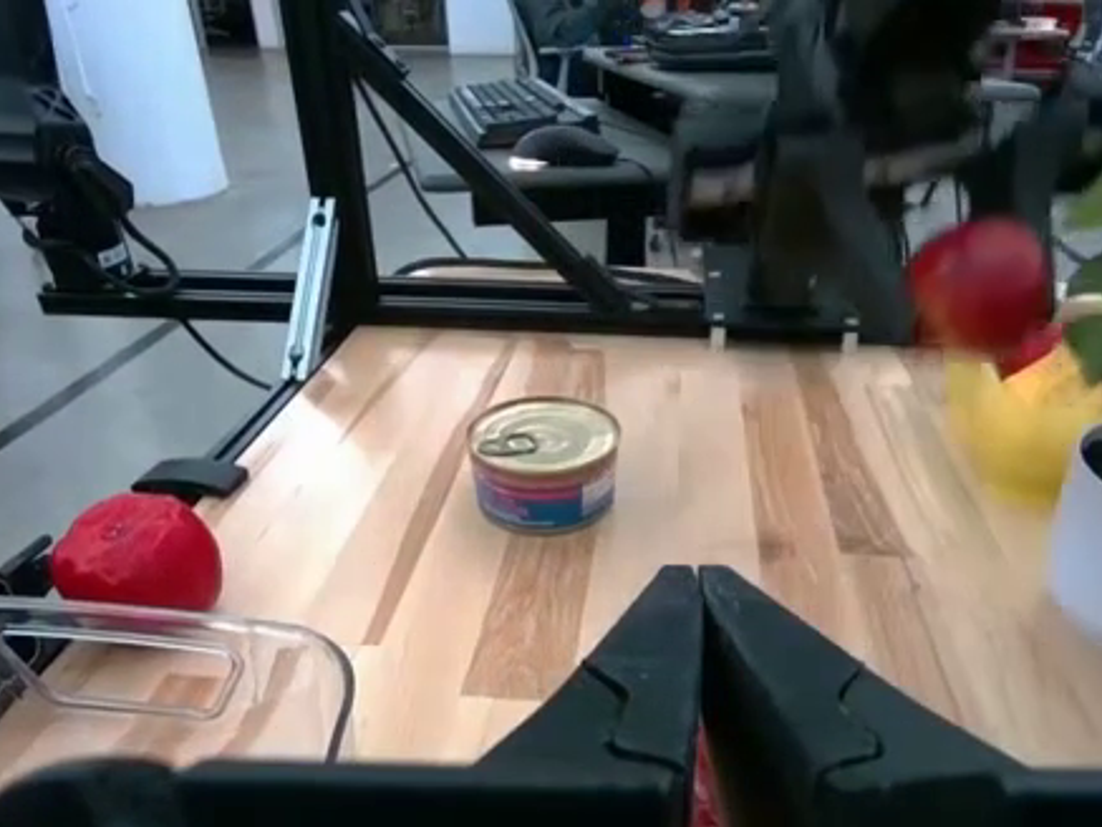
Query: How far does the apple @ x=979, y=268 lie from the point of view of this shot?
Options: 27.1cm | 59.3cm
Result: 27.1cm
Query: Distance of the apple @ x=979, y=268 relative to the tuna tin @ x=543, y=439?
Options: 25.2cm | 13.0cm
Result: 25.2cm
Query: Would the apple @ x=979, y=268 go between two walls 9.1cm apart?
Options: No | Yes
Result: Yes
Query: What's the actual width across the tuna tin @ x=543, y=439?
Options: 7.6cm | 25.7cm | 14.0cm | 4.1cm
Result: 7.6cm
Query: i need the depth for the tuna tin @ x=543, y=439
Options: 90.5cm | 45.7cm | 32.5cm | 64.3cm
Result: 45.7cm
